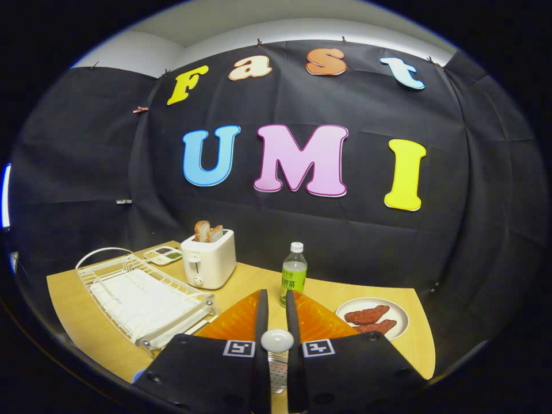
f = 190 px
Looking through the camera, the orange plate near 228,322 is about 8.7 centimetres away.
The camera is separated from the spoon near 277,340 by 6.6 centimetres.
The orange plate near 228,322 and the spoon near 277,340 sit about 3.5 centimetres from each other.
